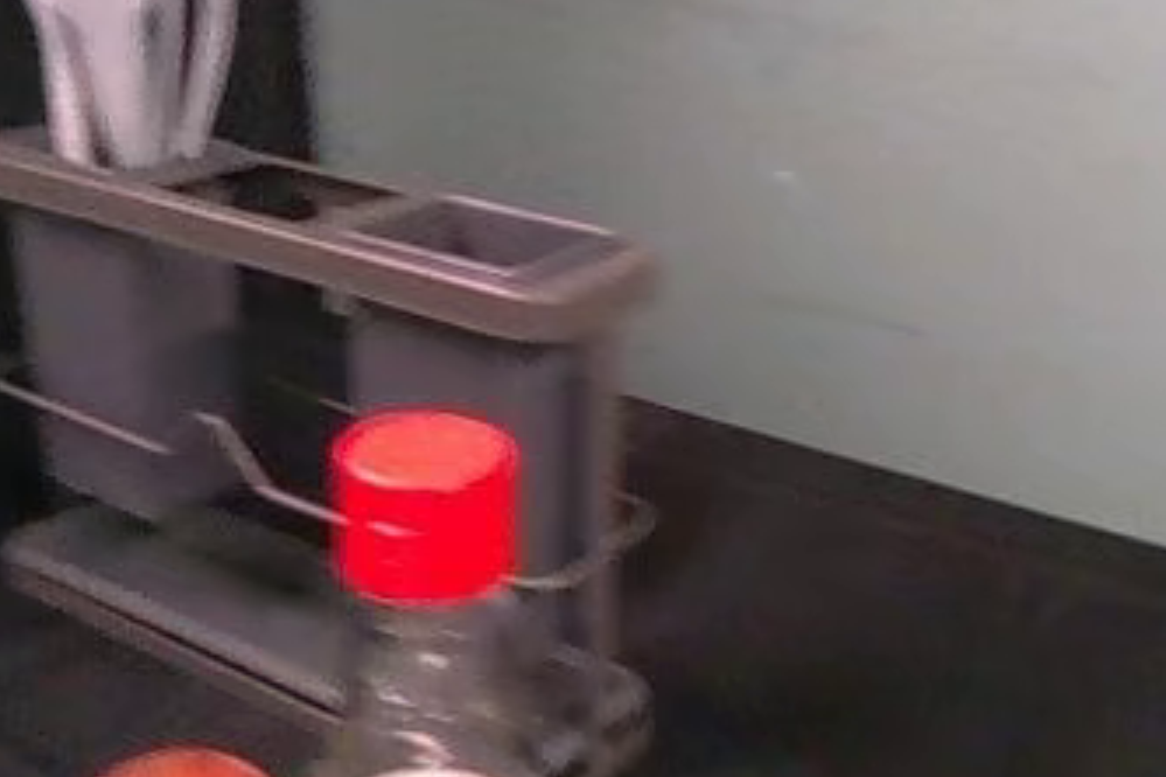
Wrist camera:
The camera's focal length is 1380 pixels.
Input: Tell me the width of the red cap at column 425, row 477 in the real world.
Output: 28 millimetres
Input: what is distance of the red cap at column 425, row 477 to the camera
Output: 221 millimetres
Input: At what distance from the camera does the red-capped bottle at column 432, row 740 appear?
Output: 230 millimetres
